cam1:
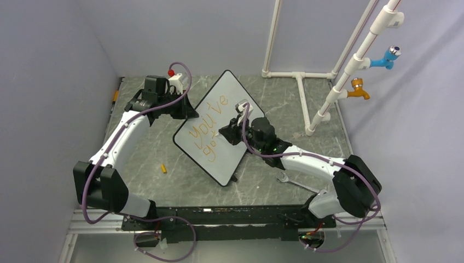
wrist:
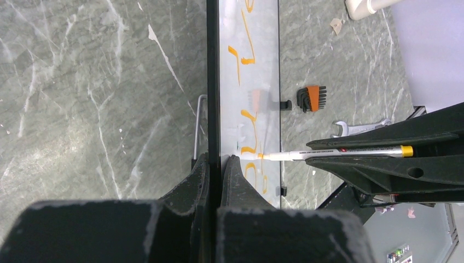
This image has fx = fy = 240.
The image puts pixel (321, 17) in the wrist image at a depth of 0.478 metres.
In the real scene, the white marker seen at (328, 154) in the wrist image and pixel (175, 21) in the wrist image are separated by 0.275 metres, point to point.
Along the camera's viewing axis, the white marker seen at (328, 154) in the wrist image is 0.214 metres out.
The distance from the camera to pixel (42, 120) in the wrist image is 0.268 metres.
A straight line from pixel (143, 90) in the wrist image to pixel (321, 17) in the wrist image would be 0.385 metres long.
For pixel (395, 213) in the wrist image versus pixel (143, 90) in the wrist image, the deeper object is pixel (395, 213) in the wrist image.
